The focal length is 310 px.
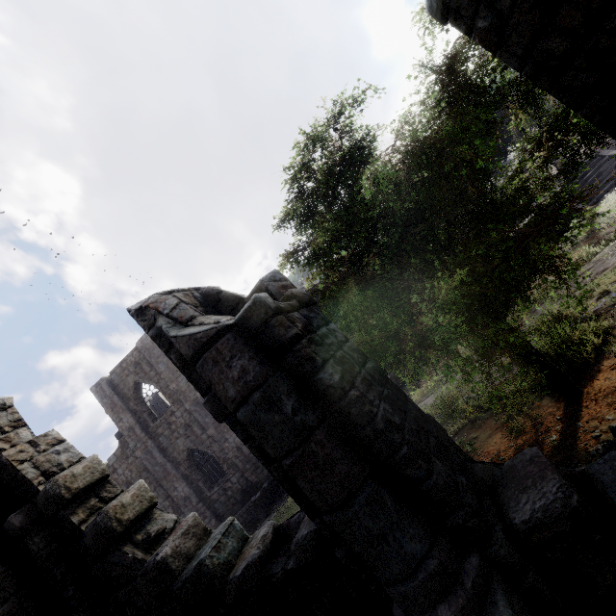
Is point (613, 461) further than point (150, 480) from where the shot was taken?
No

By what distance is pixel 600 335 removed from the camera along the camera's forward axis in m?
6.91

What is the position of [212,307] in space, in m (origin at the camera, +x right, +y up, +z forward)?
(-1.38, 0.01, 4.45)

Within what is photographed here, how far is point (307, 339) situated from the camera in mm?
3090

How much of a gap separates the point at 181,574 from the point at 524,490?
14.2 ft

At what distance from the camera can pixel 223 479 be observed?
2019cm

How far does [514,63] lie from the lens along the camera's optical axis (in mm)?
3135

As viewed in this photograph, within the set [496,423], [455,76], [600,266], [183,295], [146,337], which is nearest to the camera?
[183,295]

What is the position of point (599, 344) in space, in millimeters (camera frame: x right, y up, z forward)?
(6636, -823, 7020)

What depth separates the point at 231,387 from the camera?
9.30 feet

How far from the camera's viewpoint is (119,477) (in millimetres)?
21141

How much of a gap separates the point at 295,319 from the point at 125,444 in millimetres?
23813

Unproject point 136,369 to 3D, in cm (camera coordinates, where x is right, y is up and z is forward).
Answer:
(-1213, -432, 2175)

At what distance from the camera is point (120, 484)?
21.1 m

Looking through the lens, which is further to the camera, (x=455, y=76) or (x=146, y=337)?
(x=146, y=337)

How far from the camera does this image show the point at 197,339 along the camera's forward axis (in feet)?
9.59

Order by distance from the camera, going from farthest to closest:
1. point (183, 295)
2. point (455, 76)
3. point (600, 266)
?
point (600, 266) > point (455, 76) > point (183, 295)

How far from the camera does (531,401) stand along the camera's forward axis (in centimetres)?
735

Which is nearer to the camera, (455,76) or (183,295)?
(183,295)

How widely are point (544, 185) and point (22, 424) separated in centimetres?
1085

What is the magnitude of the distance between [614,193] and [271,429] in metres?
19.5

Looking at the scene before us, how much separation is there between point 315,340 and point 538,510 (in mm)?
2427

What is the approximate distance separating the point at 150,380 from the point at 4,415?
16.9 m
